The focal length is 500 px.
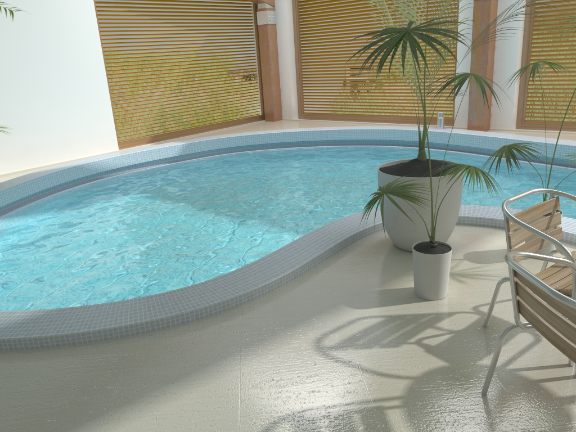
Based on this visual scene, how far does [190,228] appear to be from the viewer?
565cm

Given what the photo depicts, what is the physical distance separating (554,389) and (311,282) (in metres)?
1.67

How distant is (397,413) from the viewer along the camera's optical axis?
2241 millimetres

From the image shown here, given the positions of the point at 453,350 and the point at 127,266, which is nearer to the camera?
the point at 453,350

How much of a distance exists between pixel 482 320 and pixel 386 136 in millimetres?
6867

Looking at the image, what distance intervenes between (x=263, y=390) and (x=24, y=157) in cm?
719

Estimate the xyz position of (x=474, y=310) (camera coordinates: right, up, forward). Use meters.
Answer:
(1.14, -0.58, 3.05)

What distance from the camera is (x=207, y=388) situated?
2.50 meters

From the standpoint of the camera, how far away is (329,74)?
37.8ft

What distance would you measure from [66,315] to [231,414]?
144 centimetres

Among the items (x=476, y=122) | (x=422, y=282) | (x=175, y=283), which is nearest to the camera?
(x=422, y=282)

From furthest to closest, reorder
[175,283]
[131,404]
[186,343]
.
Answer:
1. [175,283]
2. [186,343]
3. [131,404]

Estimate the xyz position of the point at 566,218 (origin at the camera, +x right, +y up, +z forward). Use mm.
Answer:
(2366, -22, 4244)

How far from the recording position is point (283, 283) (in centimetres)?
354

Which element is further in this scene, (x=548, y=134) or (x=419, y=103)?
(x=419, y=103)

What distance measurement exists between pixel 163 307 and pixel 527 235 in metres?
2.20

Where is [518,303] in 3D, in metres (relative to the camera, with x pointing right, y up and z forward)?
(1.00, -0.38, 2.17)

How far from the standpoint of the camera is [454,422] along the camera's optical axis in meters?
2.17

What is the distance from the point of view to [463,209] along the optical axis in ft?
15.2

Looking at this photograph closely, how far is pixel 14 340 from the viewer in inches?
115

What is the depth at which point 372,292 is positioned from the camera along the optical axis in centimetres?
336

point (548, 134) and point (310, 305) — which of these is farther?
point (548, 134)

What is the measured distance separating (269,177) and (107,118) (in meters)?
3.45
